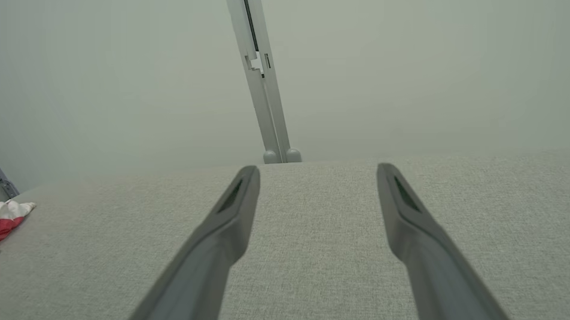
Quick one: depth of the surface at <179, 135>? [inches]

about 35.0in

Along the viewing direction, how far away is the surface at <209, 243>? [inches]

about 3.2in

Estimate depth: the surface at <555, 145>. [inches]

about 26.2in

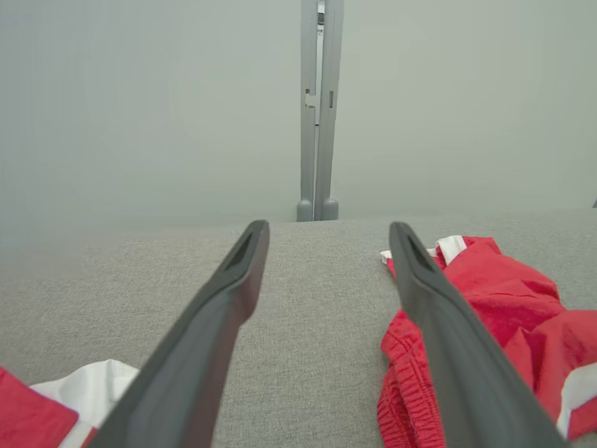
Quick one: depth of the surface at <262, 364>? [inches]

about 9.7in

Along the viewing direction, how far away is the surface at <160, 41>? [inches]

about 21.7in

Estimate depth: the surface at <546, 281>. [inches]

about 9.4in

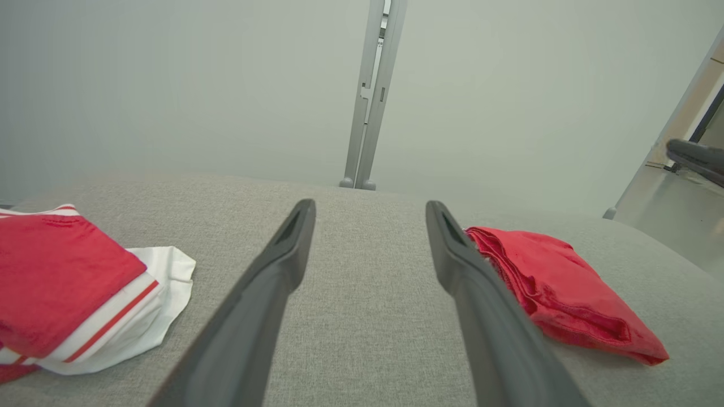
Quick one: depth of the surface at <401, 224>? [inches]

about 15.1in

Along the viewing direction, how far away is the surface at <254, 302>? [inches]

about 2.5in

Estimate depth: the surface at <69, 128>. [inches]

about 25.1in

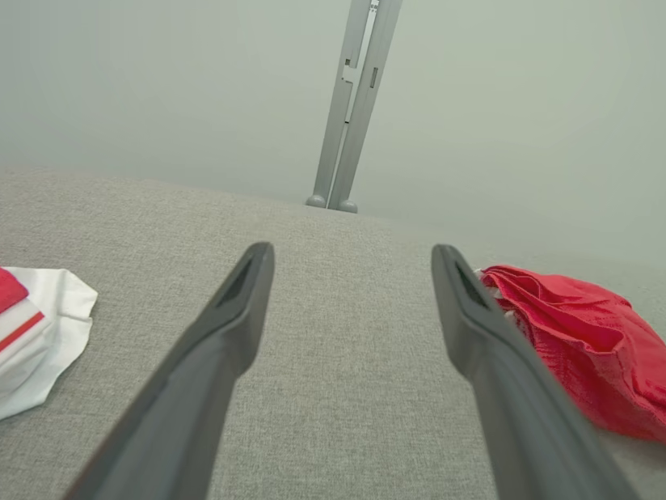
Quick one: depth of the surface at <289, 358>? [inches]

about 10.1in

Along the viewing direction, how far away is the surface at <58, 358>? [inches]

about 8.5in

Estimate depth: the surface at <40, 120>. [inches]

about 26.5in

